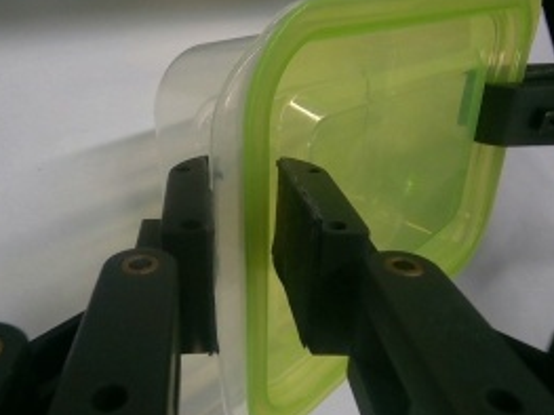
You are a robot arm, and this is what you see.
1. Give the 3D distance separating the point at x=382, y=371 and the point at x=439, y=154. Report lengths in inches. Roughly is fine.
The estimated distance from the point at x=439, y=154 to the point at x=382, y=371 is 6in.
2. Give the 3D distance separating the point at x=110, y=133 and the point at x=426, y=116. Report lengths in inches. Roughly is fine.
The estimated distance from the point at x=426, y=116 to the point at x=110, y=133 is 5in.
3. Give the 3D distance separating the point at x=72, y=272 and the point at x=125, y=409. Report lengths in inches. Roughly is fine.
The estimated distance from the point at x=125, y=409 to the point at x=72, y=272 is 4in.
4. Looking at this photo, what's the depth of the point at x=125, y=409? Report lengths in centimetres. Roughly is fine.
The distance from the camera to the point at x=125, y=409 is 5cm.
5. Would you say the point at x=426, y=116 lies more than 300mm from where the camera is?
nope
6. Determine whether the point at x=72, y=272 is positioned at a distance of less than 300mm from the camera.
yep
